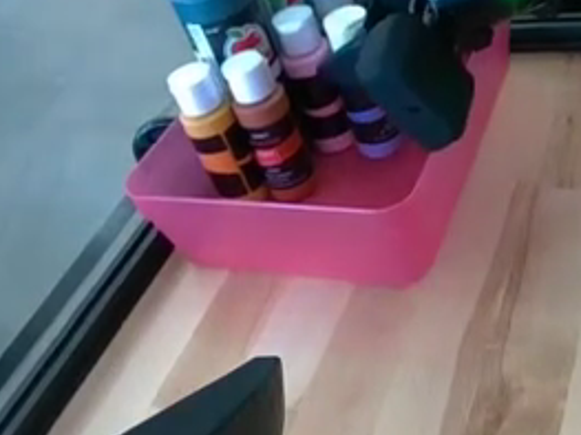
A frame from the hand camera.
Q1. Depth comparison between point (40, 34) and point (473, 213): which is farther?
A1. point (40, 34)

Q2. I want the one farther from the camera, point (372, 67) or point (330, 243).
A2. point (330, 243)

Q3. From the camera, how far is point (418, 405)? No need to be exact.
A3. 0.34 m

